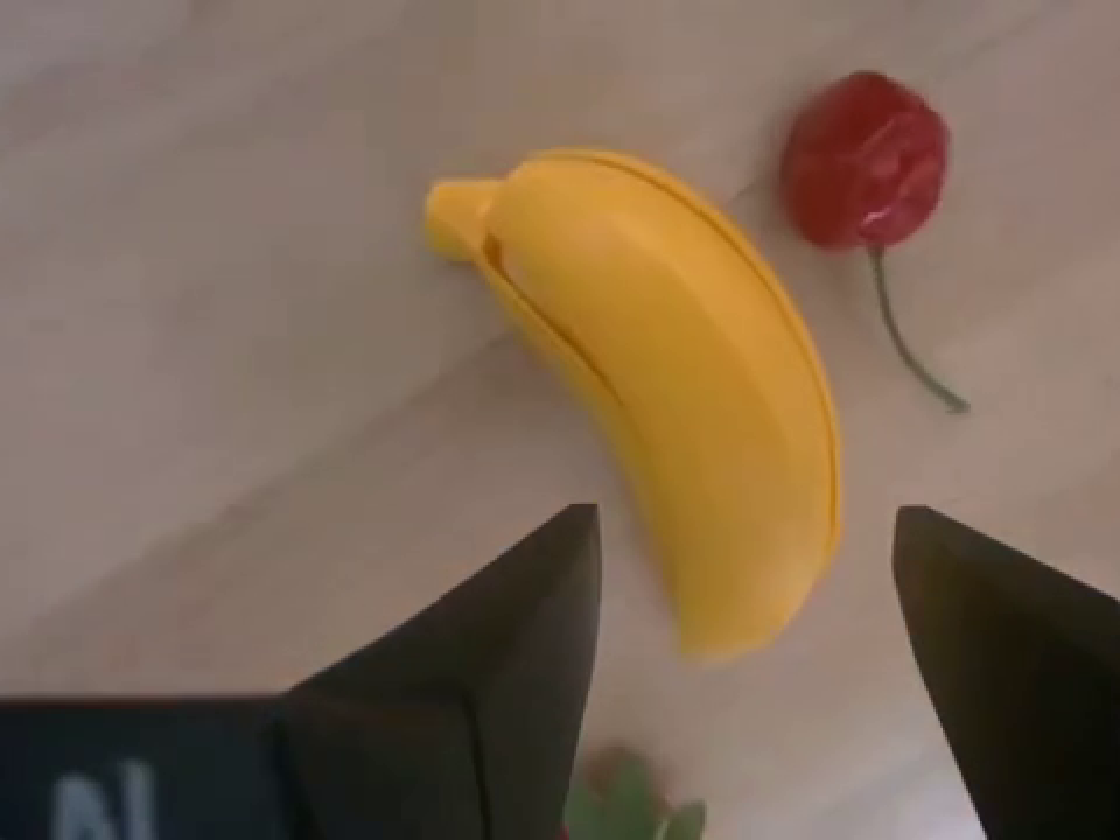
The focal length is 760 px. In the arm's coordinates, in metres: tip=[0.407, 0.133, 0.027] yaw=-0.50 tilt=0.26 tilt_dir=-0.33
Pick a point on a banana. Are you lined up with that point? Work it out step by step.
Banana: pixel (668, 395)
Where the gripper would land: (723, 536)
Gap right in the picture ≈ -0.009 m
Gap up in the picture ≈ 0.023 m
Picture right, in the arm's axes = (cos(yaw), sin(yaw)) = (cos(-0.50), sin(-0.50)) = (0.878, -0.479)
Picture up, in the arm's axes = (-sin(yaw), cos(yaw)) = (0.479, 0.878)
Move = gap right × picture right + gap up × picture up = -0.009 × (0.878, -0.479) + 0.023 × (0.479, 0.878) = (0.003, 0.025) m
Goal = tip + move = (0.407, 0.133) + (0.003, 0.025) = (0.410, 0.158) m
Length of the move = √(0.003² + 0.025²) = 0.025 m
Lined up (within 0.02 m)? 0.025 ≥ 0.02, so no
